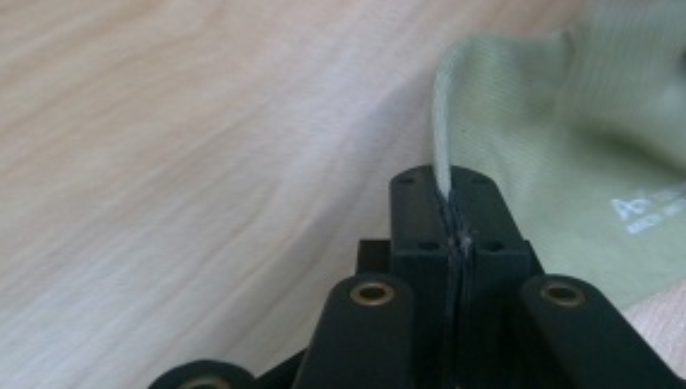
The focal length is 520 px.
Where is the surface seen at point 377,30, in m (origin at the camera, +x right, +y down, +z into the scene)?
(0.011, -0.049, 0.154)

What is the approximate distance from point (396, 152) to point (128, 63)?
0.08 m

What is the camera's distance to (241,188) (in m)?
0.13

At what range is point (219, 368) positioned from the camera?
0.06 meters

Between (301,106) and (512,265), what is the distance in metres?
0.08

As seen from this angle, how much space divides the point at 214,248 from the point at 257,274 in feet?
0.04

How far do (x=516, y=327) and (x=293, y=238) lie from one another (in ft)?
0.23

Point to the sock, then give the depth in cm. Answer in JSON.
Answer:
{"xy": [622, 159], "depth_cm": 12.7}

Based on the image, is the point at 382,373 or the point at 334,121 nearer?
the point at 382,373

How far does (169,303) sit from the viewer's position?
12.3cm

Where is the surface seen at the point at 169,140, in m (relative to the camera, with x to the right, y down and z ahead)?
(-0.044, -0.014, 0.138)

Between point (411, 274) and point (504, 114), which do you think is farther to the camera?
point (504, 114)

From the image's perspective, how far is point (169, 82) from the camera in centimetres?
14.5

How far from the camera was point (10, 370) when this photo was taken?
11.7 cm

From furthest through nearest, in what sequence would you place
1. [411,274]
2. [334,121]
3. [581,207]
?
[334,121] > [581,207] > [411,274]

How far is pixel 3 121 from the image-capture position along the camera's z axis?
139 mm

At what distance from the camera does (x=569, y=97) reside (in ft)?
0.40

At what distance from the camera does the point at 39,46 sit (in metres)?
0.15
